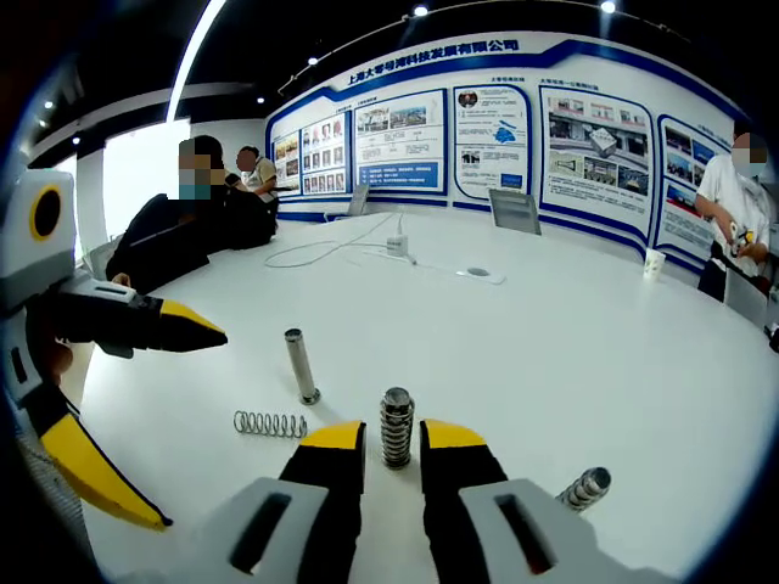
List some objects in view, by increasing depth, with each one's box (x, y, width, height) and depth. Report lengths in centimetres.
metal spring: [380, 387, 35, 81]; 10.4 cm
metal spring: [234, 410, 74, 28]; 14.2 cm
metal pin: [285, 328, 35, 77]; 16.9 cm
white power adapter: [386, 235, 22, 23]; 48.1 cm

